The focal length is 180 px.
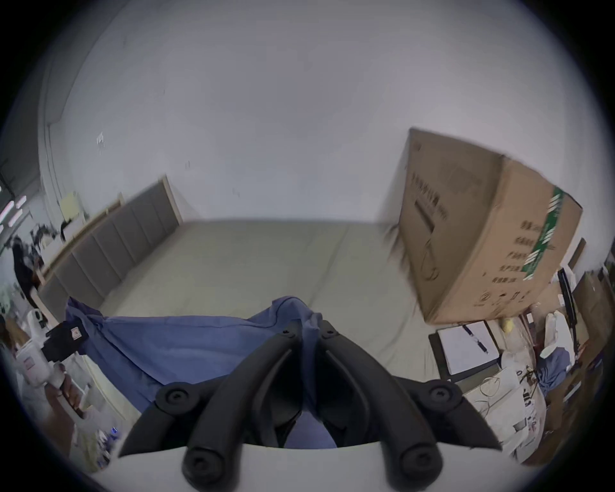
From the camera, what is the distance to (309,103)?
643 mm

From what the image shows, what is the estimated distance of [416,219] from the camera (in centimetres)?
60.6

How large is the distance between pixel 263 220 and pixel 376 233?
64.0cm

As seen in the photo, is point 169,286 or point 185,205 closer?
point 169,286

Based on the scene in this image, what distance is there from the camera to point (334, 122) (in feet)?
2.232

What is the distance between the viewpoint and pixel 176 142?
0.812 m

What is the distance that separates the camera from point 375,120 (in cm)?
63.7

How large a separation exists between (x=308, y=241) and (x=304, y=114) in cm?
59.3

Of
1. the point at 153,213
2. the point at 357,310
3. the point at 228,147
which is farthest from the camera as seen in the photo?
the point at 153,213

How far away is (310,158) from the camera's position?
803 millimetres

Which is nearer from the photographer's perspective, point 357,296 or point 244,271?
point 357,296

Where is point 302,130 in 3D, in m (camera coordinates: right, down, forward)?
(-0.020, -0.531, 0.724)

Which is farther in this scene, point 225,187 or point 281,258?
point 225,187

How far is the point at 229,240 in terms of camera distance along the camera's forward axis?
0.910m

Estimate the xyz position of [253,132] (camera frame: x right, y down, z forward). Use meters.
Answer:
(-0.265, -0.561, 0.756)

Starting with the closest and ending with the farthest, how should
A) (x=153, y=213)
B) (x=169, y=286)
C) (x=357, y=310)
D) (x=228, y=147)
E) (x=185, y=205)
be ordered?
(x=357, y=310), (x=169, y=286), (x=228, y=147), (x=153, y=213), (x=185, y=205)

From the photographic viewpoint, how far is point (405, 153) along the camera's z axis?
692 mm

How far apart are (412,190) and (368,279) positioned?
408 mm

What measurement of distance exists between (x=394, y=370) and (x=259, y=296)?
483 millimetres

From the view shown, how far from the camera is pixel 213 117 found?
717mm

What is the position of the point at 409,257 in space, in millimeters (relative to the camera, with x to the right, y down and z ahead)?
(411, 43, 661)

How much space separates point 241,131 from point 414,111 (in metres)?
0.821

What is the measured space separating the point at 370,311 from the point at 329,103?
2.749 ft
